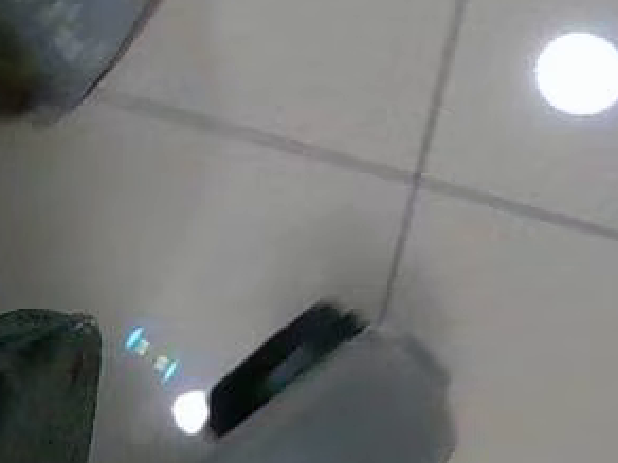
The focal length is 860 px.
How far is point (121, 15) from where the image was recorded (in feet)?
2.039

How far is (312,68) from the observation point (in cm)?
66.6

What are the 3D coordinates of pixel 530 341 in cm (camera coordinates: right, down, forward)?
(16.4, 8.3, 63.7)

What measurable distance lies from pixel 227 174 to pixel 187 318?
0.367 ft

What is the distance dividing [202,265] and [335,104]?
0.523ft

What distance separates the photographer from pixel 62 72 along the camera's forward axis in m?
0.618

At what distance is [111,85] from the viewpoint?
0.656 m

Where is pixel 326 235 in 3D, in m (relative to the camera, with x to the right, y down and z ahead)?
(0.013, 0.004, 0.646)

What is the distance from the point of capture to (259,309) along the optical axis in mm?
634

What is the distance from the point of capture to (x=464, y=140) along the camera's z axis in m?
0.663

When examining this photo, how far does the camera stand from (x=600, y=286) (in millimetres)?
647

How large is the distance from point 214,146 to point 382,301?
0.171 metres

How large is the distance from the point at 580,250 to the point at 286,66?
0.869 feet

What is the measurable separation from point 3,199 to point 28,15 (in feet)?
0.504

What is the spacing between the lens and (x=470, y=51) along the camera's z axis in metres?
0.674

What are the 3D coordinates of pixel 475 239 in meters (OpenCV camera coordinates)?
(0.125, 0.007, 0.650)

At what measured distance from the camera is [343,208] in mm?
650

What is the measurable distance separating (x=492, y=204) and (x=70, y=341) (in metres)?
0.584
